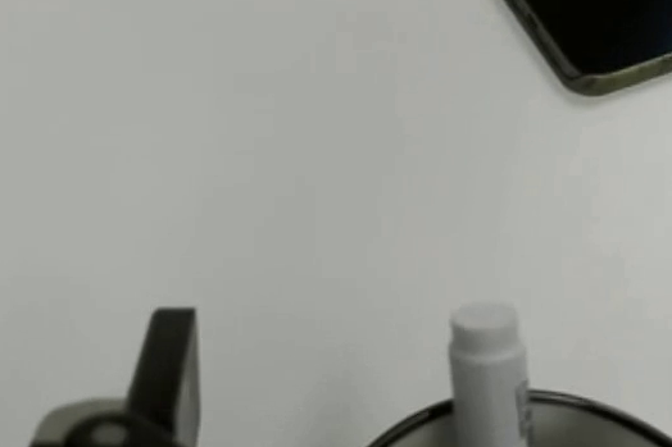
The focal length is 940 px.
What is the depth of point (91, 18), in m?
0.365
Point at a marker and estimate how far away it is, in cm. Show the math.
Location: (494, 430)
Opposite edges: (454, 429), (529, 422)
Apparent size = √((529 - 454)² + (429 - 422)²) = 75 px
Real size ≈ 1.4 cm
Depth = focal length · real size / apparent size = 940 · 1.4 / 75 = 17.5 cm
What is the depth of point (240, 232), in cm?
31.8
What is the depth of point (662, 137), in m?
0.334
